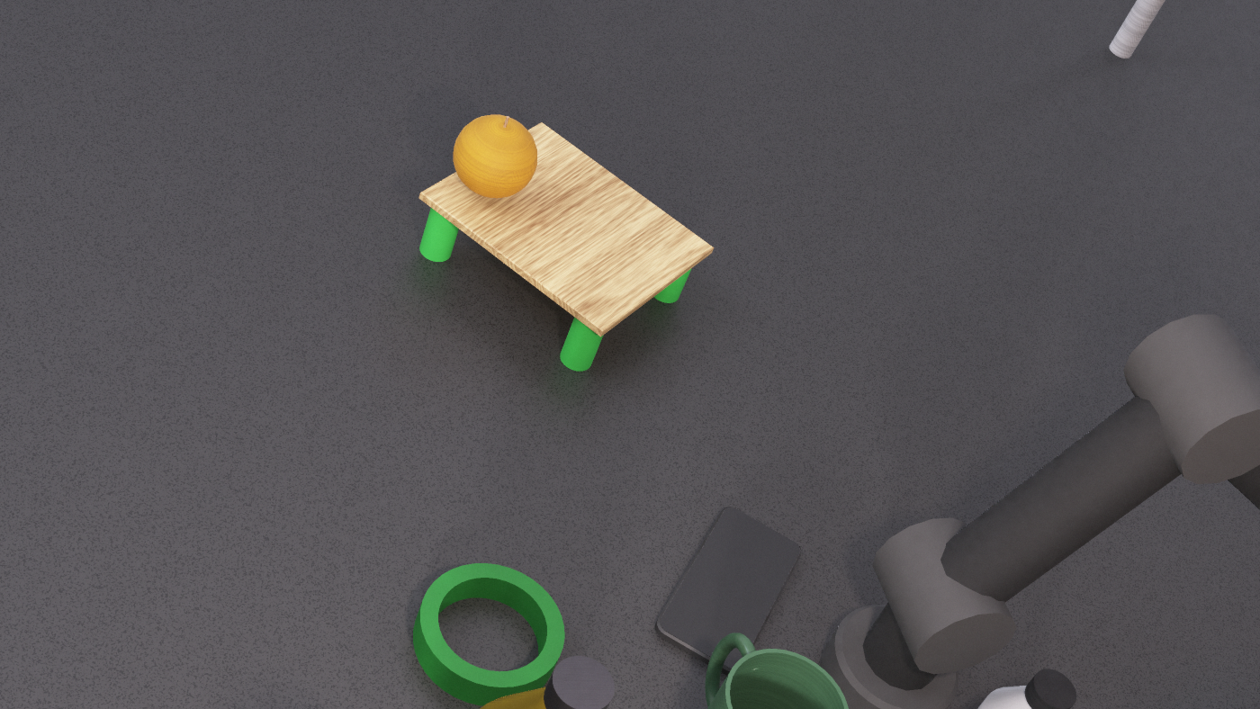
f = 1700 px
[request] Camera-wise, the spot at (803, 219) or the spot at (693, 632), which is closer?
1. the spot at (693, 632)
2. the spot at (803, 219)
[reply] 1.
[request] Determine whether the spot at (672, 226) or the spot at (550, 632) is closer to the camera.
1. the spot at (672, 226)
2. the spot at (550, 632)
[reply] 2.
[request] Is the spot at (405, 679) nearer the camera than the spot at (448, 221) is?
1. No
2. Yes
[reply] 2.
